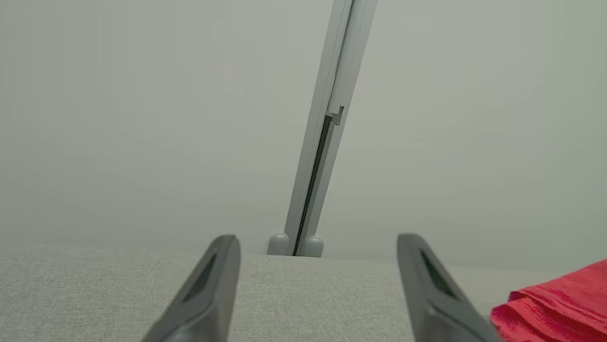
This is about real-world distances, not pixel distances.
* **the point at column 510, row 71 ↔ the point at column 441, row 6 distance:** 19 centimeters
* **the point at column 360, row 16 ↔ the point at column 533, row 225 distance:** 62 centimeters
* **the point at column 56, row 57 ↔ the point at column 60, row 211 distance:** 24 centimeters
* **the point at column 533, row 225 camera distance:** 88 centimeters
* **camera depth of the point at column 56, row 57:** 59 centimeters
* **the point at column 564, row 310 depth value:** 33 centimeters
